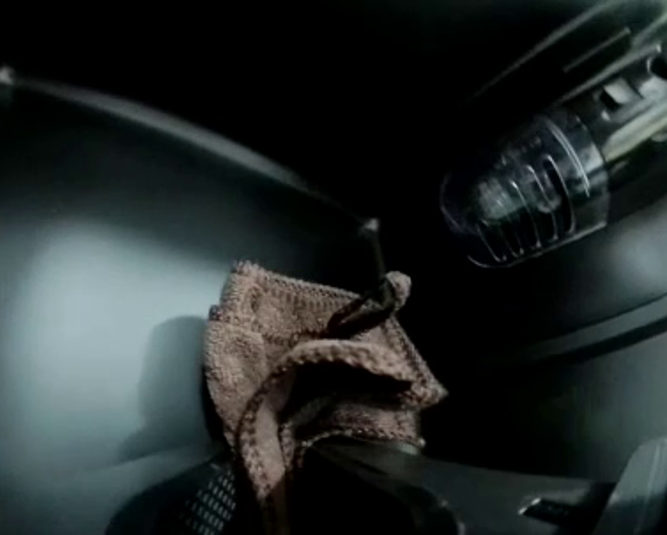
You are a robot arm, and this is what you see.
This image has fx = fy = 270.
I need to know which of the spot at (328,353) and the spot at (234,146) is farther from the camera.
spot at (234,146)
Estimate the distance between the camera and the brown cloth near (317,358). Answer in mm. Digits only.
87
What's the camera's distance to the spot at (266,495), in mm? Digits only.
71
